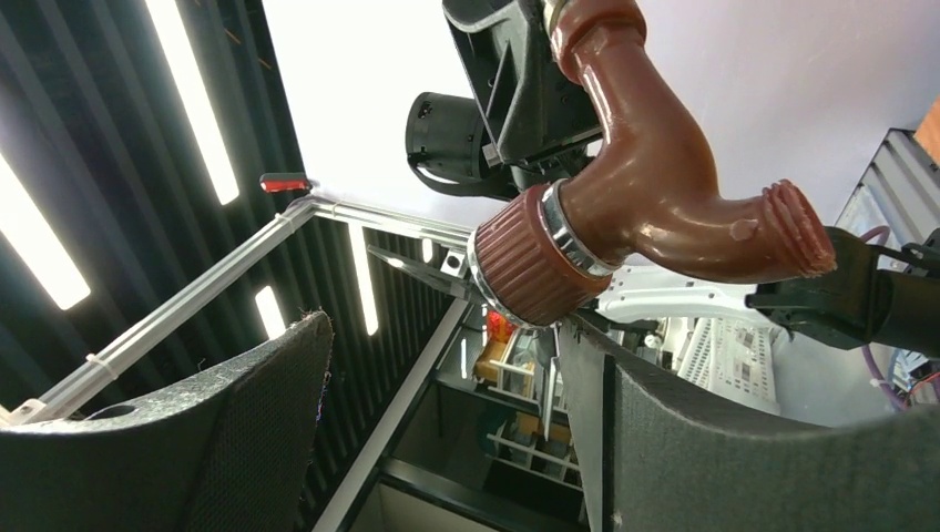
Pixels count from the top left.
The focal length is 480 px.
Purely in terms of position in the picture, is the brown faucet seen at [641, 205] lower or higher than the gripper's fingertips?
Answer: higher
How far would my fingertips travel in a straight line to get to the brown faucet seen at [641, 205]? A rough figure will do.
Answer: about 7 cm
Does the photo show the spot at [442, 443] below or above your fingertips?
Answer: below
